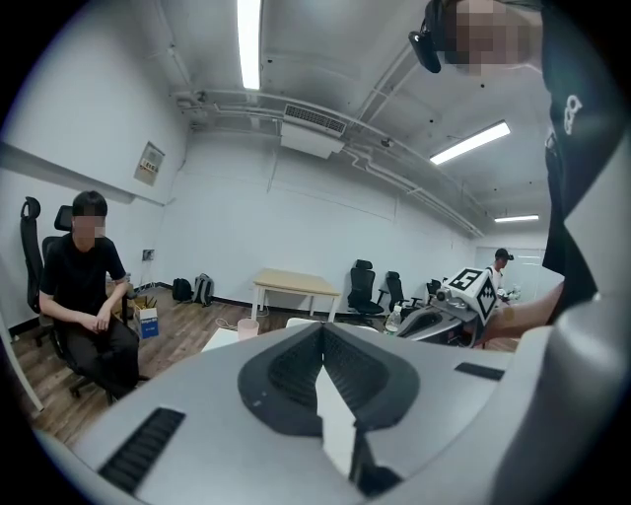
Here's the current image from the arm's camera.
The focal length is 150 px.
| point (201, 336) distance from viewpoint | 1.29 metres |
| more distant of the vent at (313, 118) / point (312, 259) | point (312, 259) |
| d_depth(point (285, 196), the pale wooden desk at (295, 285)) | 0.82 metres |
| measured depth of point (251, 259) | 2.39 metres |
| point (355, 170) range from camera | 2.84 metres |
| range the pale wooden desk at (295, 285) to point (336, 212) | 1.66 metres |
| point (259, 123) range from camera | 2.10 metres |
